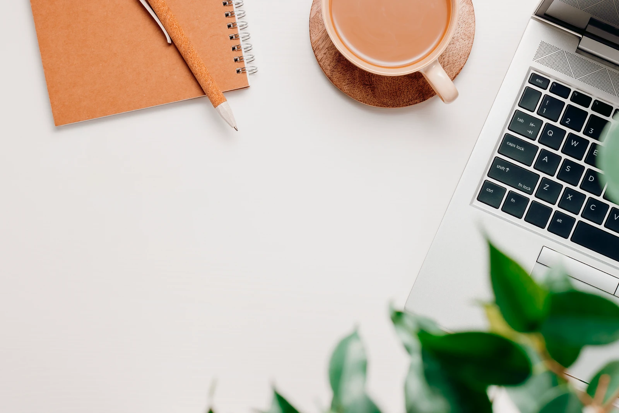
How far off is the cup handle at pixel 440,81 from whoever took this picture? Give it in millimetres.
About 394 mm.
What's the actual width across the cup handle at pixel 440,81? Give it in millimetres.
About 14 mm.
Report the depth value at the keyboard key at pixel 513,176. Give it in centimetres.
About 40.4 cm.
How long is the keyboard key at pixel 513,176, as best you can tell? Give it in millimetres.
About 34 mm.
